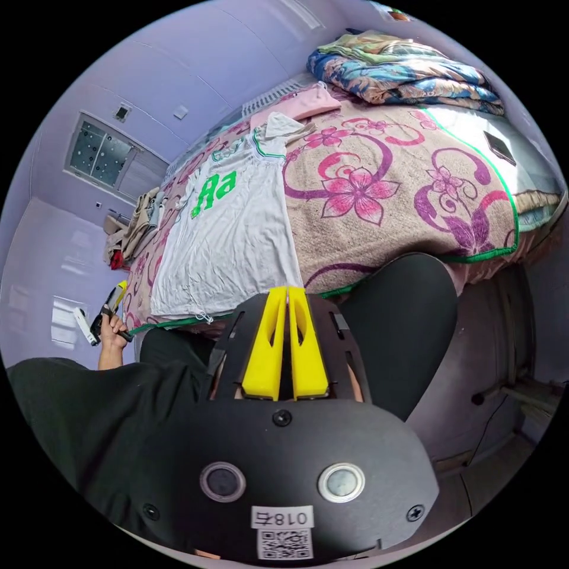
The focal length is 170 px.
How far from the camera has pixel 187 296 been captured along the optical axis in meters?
0.410

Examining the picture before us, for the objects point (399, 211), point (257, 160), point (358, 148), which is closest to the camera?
point (399, 211)

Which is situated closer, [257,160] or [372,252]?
[372,252]

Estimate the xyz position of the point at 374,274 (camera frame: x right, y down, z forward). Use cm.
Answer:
(13.8, -2.4, 23.5)

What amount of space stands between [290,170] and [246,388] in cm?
41.9

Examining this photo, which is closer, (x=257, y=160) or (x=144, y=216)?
(x=257, y=160)

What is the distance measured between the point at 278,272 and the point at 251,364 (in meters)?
0.243

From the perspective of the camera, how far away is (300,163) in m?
0.322

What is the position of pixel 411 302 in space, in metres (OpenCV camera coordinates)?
(0.152, 0.014, 0.167)

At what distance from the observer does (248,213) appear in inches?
13.71

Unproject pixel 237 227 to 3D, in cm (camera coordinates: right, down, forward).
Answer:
(-10.4, -13.9, 34.9)

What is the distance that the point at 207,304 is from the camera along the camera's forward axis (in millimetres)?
384

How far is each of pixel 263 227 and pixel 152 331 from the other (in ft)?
1.911

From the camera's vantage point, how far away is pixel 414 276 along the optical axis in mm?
178

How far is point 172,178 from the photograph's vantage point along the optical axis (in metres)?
0.929

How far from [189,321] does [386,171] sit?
1.935 feet

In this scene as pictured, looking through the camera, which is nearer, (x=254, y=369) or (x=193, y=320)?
(x=254, y=369)

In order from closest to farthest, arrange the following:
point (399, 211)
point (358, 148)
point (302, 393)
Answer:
1. point (302, 393)
2. point (399, 211)
3. point (358, 148)

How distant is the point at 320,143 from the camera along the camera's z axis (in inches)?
12.17

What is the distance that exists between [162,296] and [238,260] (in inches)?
13.36

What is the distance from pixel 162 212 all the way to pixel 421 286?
110.4 cm

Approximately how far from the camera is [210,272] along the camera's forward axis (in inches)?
14.57

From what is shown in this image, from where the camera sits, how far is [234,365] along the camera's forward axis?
6.6cm
